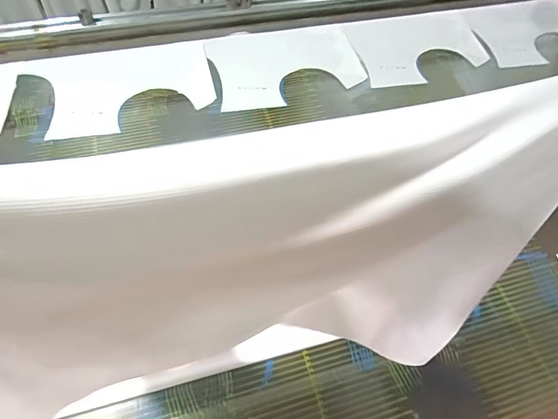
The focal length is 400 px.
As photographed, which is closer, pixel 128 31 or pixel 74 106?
pixel 74 106

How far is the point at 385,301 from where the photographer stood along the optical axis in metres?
0.485

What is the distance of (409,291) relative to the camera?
1.530 feet

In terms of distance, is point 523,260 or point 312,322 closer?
point 312,322

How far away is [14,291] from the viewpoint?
0.333 m

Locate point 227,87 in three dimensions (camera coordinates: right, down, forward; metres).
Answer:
(-0.135, -0.319, 1.043)

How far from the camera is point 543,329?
0.718 m

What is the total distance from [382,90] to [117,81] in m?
0.705

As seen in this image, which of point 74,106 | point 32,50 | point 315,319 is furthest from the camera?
point 32,50

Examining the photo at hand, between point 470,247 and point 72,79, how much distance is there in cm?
105.9

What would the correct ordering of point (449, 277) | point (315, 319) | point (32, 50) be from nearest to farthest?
point (449, 277) → point (315, 319) → point (32, 50)

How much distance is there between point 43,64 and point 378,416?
3.924ft

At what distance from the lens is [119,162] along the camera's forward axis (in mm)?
369

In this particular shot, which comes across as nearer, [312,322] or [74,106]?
[312,322]

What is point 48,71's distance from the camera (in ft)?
3.550

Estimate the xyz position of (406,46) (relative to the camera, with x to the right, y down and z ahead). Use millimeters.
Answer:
(382, -490, 1195)

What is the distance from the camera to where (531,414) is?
65.5cm

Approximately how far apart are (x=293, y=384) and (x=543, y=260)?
560mm

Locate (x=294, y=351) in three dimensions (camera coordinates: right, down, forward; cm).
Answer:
(2.6, 24.0, 67.5)

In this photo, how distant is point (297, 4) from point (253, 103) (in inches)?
17.97

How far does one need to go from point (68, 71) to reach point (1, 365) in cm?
92.1

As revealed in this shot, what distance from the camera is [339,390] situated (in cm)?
64.6

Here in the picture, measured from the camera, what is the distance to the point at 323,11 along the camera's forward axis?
126.2 centimetres
